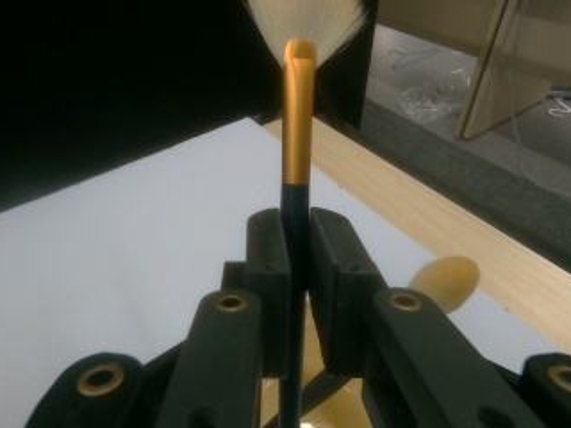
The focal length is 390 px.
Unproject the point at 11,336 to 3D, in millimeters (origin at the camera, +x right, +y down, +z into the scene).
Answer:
(-229, 102, 306)

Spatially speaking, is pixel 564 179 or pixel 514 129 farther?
pixel 514 129

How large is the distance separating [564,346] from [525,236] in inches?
45.48

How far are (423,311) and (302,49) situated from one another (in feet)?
0.179

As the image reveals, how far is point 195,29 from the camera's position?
0.685m

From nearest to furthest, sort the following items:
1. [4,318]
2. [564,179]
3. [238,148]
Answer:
[4,318] → [238,148] → [564,179]

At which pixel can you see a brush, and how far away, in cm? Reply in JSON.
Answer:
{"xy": [295, 116], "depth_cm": 8.2}

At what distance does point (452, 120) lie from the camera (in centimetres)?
170.9

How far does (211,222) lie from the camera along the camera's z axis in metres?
0.401

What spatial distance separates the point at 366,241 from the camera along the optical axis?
380 mm

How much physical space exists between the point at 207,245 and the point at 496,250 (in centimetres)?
28.4

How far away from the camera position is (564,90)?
6.261ft

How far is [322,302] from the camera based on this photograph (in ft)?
0.273

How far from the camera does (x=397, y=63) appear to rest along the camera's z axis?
211.5 cm

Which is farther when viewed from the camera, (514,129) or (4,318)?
(514,129)

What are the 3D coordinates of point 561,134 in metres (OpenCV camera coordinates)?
(1.113, -0.322, 1.646)

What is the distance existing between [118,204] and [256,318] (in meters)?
0.403

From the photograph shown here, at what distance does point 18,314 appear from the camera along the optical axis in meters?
0.320
